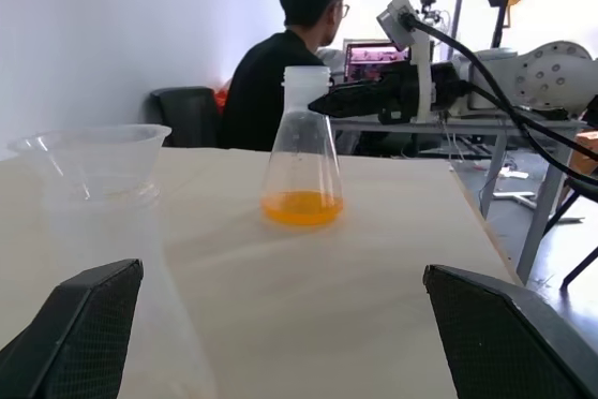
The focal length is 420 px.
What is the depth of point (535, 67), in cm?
35.5
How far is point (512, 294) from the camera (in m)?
0.074
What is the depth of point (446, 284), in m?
0.093
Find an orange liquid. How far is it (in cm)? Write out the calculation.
Location: (294, 208)
Endpoints: (263, 208), (342, 208)
Span in the image = 342 - 263 = 79 px
Physical span ~ 8.6 cm
Depth = focal length * physical span / span in the image = 420 * 8.6 / 79 = 45.7 cm
